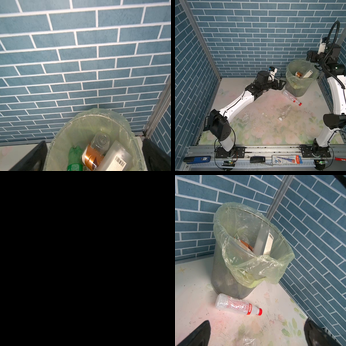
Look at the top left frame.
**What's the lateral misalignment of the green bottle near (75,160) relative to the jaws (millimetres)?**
left 64 mm

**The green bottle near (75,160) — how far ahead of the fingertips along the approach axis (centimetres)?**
14.0 cm

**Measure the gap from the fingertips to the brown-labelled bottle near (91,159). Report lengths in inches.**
10.9 in

